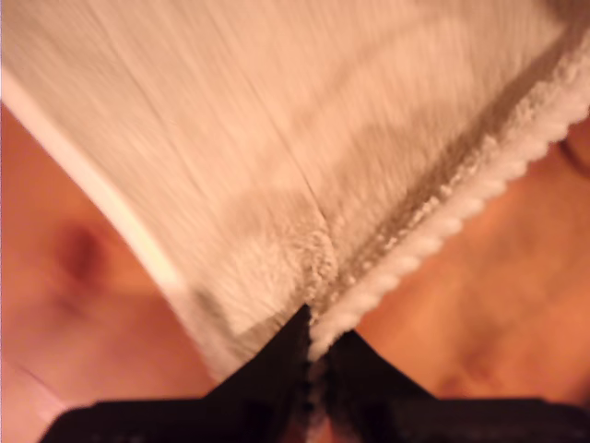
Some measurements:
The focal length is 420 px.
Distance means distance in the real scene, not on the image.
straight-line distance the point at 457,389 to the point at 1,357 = 20 centimeters
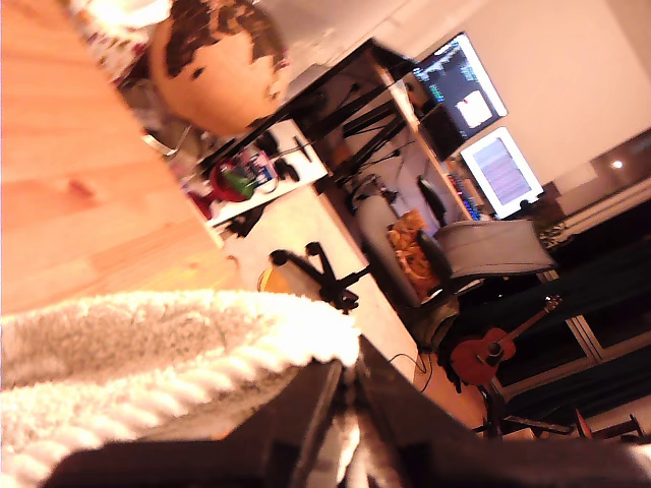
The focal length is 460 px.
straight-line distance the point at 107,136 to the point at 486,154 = 316 centimeters
